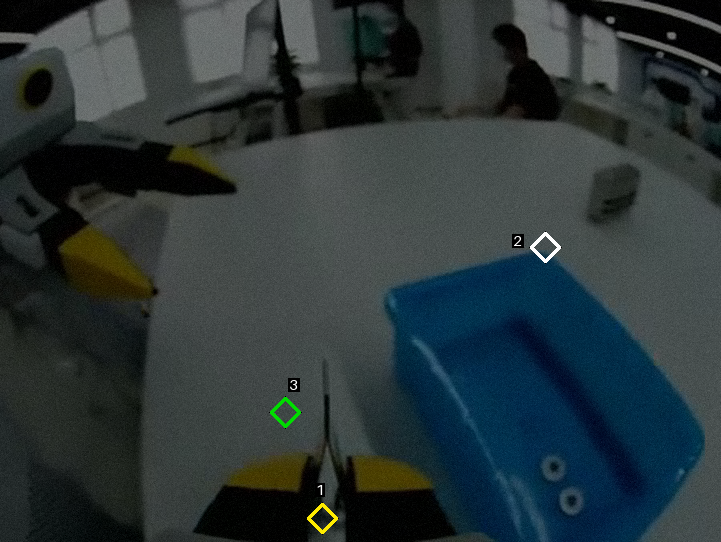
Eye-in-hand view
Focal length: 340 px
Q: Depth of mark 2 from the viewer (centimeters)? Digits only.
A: 31.3
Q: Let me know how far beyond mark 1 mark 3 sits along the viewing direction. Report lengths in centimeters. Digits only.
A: 5.0
